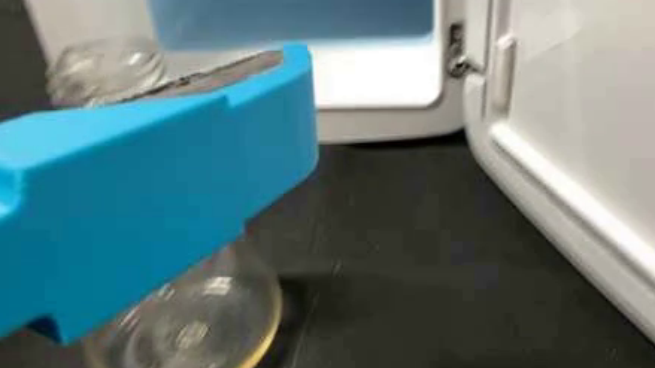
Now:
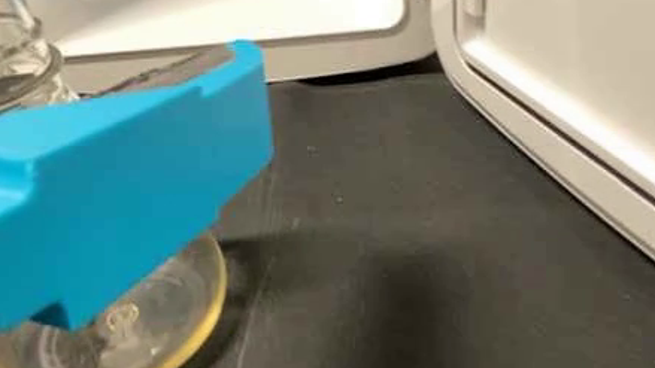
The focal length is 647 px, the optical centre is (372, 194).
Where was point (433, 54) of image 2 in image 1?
[461, 130]
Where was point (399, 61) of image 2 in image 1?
[432, 134]
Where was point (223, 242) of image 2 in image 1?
[281, 278]
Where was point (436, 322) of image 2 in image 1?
[452, 362]
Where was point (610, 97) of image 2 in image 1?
[610, 187]
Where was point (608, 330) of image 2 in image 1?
out of view
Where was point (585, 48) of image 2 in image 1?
[592, 145]
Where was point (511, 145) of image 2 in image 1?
[525, 215]
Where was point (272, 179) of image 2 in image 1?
[318, 227]
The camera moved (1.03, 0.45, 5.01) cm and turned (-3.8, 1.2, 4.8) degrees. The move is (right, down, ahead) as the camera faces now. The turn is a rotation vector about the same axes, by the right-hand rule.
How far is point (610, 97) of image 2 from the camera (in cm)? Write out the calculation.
Same point in image 1: (610, 187)
Lens distortion: small
Without the rotation = (610, 187) rotated by (3.8, -1.2, -4.8) degrees = (592, 125)
Shift in y = 125 − 97 = 28 px
Pixels from centre = 125 − 194 = -69 px
Depth = (focal length × move down − pixels from centre × move ahead) ÷ shift = (647 × 0.45 − (-69) × 5.01) ÷ 28 = (291.15 − (-345.69)) ÷ 28 = 636.84 ÷ 28 = 22.7 cm
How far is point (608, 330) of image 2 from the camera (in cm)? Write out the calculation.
Same point in image 1: out of view, so can't triangulate
Depth by eye ≈ 22.1 cm
